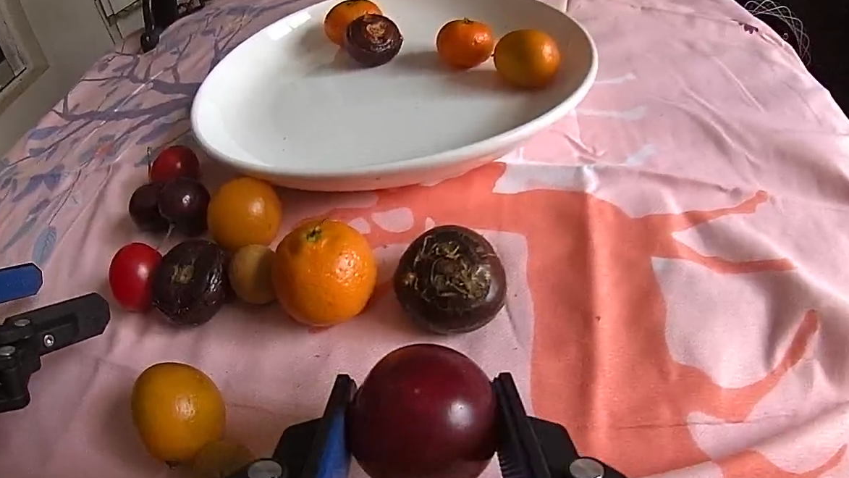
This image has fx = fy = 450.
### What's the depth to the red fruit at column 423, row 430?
around 9.5 centimetres

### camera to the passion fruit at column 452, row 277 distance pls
around 15.4 centimetres

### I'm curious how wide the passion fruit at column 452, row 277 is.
around 3.9 centimetres

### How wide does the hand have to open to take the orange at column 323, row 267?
around 3.8 centimetres

